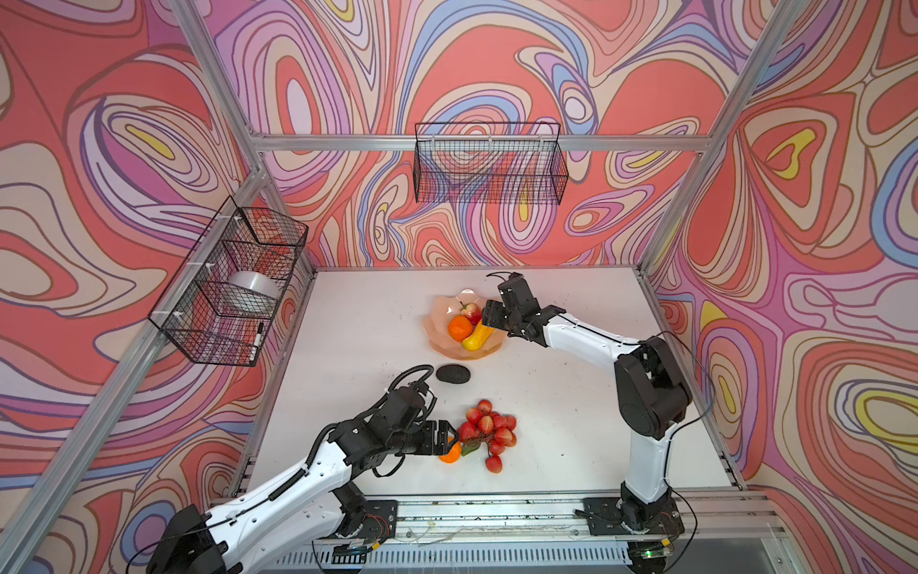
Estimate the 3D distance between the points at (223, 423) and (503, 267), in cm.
93.7
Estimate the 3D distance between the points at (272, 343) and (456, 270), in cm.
63.8
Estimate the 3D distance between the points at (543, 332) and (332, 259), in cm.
86.8
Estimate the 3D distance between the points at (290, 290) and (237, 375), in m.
0.36
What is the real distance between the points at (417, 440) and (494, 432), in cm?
20.4
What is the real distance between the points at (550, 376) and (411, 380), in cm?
38.4
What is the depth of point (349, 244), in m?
1.20
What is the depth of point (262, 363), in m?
0.99
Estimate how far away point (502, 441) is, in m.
0.79
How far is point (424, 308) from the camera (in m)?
1.12
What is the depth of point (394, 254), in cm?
123.6
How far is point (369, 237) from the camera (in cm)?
118.1
